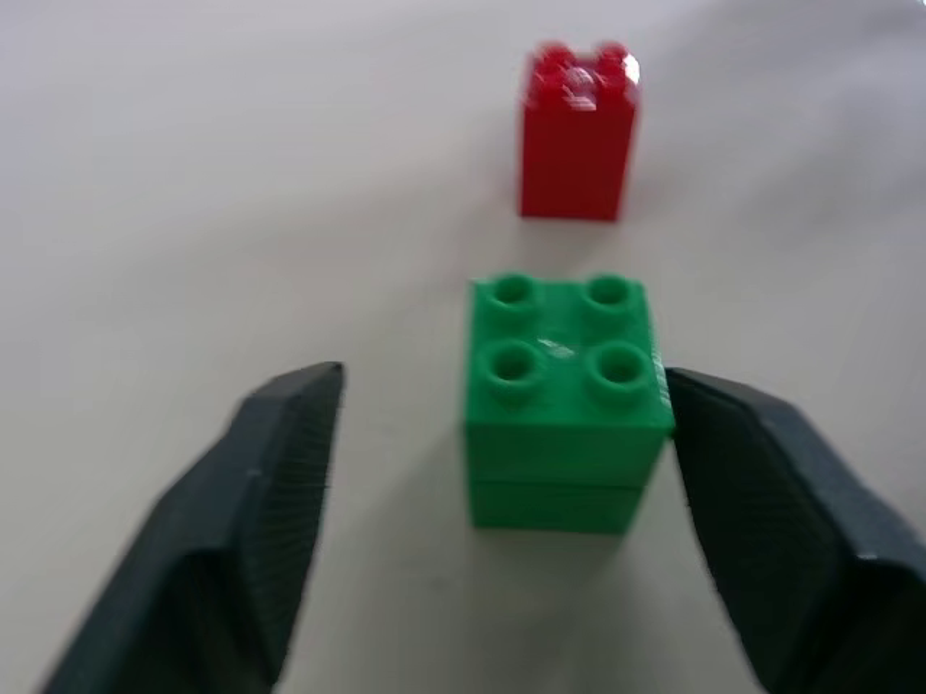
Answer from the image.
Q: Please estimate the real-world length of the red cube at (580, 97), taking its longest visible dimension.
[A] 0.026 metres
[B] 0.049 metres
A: B
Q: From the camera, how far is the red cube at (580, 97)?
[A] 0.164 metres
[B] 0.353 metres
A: A
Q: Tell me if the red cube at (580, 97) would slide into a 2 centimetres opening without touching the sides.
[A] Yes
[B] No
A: B
